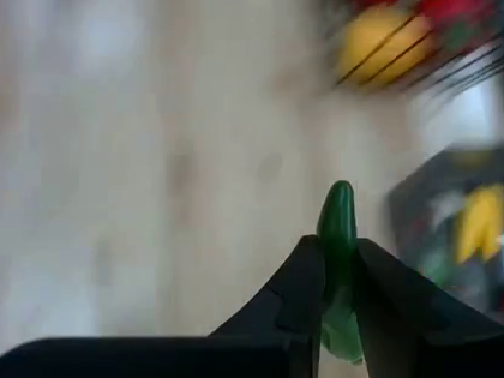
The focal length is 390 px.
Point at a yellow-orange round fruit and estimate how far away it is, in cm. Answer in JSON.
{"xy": [377, 34], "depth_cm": 31.4}
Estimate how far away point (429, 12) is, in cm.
32.8
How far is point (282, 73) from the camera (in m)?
0.32
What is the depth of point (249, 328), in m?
0.06
